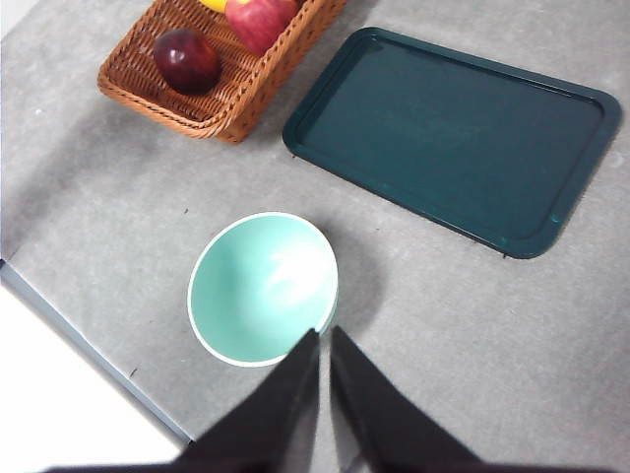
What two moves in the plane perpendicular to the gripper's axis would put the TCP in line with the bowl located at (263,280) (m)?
Shift 0.053m left and 0.108m down.
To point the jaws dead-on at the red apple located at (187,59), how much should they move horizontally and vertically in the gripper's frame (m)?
Shift 0.138m left and 0.075m up.
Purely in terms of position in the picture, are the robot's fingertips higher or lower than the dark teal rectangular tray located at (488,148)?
In the picture, the robot's fingertips appear lower than the dark teal rectangular tray located at (488,148).
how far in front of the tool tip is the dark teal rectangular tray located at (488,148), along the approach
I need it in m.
0.281m.
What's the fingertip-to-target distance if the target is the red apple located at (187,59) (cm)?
41.4cm away.
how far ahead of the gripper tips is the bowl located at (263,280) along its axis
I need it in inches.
The bowl located at (263,280): 9.8in.
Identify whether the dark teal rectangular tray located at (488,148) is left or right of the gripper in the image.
The dark teal rectangular tray located at (488,148)? right.
